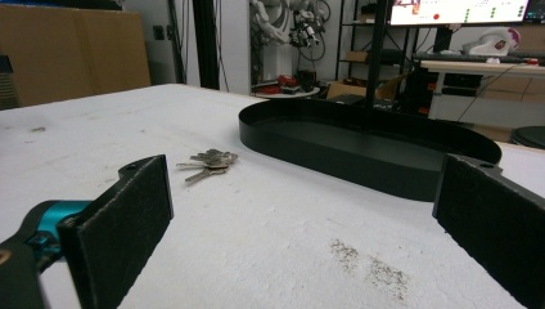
The estimated depth of the keys seen at (208, 161) from the camera is 0.30 m.
Between the point at (230, 26) and the point at (273, 168), the one that lies farther from the camera is the point at (230, 26).
Checking the point at (124, 273) against the point at (234, 77), the farther from the camera turns out to be the point at (234, 77).
The distance from the camera to the point at (115, 84) comes out to 1.81 m.
Along the camera's viewing axis, the point at (456, 44) is 1.44 m out.
The point at (474, 112) is at a depth of 1.40 m.
distance from the keys seen at (208, 161) to the point at (230, 26) is roughly 2.30 m
